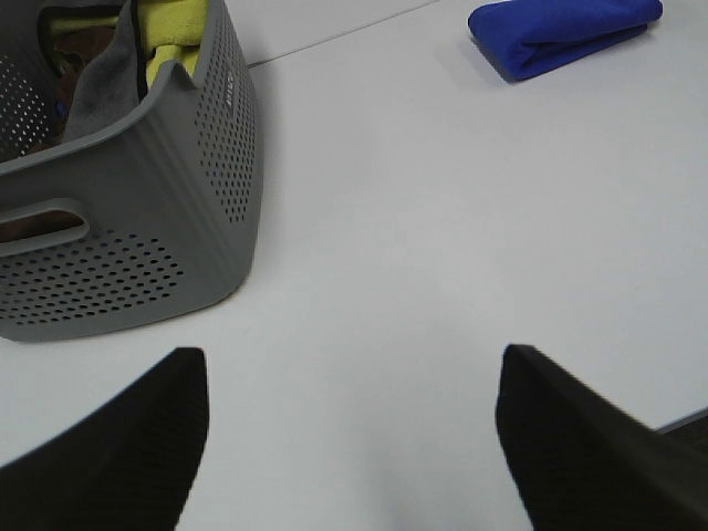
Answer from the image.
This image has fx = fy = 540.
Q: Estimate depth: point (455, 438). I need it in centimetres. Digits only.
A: 35.5
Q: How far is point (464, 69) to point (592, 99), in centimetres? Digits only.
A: 14.2
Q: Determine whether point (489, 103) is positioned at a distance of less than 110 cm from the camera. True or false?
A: True.
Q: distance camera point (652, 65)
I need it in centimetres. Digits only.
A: 54.8
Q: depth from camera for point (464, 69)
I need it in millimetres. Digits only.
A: 608
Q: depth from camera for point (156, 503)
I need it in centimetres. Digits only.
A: 9.3
